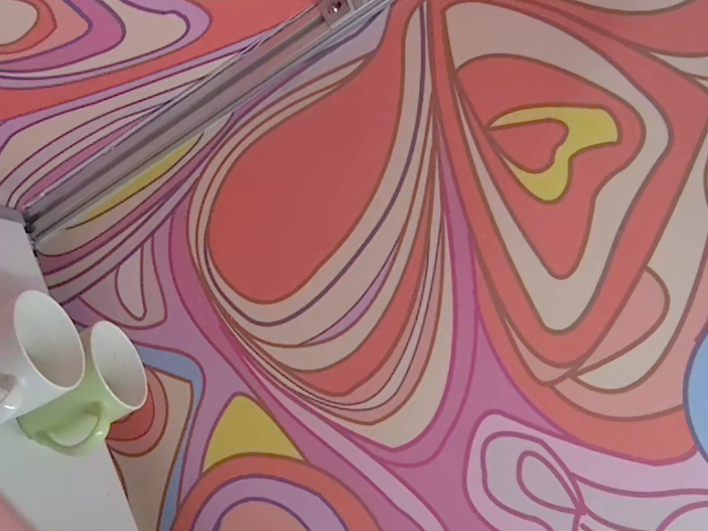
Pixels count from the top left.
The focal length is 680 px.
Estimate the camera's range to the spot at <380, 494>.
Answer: About 69.8 cm
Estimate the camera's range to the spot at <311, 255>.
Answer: About 73.5 cm
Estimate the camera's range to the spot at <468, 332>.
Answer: About 69.9 cm
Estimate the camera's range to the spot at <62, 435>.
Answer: About 55.8 cm
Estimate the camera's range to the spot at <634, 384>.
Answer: About 66.9 cm
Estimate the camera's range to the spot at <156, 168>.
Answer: About 77.6 cm
